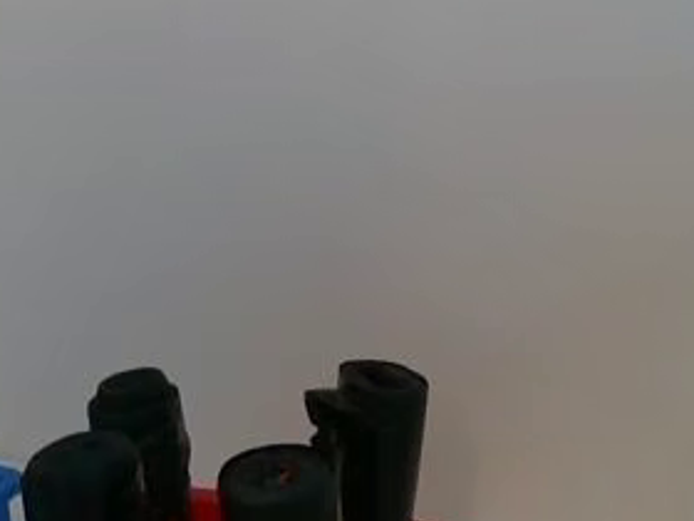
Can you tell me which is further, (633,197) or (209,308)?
(209,308)

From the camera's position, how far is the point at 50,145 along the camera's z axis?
0.637 metres

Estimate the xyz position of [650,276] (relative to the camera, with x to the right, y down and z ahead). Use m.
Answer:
(0.162, 0.009, 0.507)

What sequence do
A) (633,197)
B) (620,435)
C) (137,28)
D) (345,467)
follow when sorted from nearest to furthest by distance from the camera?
(345,467), (633,197), (620,435), (137,28)

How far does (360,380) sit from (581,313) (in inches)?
6.03

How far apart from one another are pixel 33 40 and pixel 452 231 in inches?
11.09

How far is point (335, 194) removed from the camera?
1.869ft

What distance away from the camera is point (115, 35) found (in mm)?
594

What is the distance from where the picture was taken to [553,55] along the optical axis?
491 millimetres

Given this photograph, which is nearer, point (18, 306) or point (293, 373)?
point (293, 373)

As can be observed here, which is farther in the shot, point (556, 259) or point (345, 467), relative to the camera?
point (556, 259)

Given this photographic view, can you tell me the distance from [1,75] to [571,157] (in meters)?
0.359

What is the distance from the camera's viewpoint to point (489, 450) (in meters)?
0.585

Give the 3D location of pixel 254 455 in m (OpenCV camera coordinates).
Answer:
(-0.035, 0.076, 0.386)

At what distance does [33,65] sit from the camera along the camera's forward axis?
0.623m

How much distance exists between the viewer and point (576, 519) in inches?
22.69

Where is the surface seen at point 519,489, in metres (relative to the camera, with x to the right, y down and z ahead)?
(0.105, 0.140, 0.585)

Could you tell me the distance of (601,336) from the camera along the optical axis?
20.88 inches

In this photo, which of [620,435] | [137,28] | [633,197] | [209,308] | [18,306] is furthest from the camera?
[18,306]

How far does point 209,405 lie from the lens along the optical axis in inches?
25.91

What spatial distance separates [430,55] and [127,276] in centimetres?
25.3

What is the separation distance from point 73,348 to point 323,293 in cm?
19.6

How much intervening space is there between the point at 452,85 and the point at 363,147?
0.065m
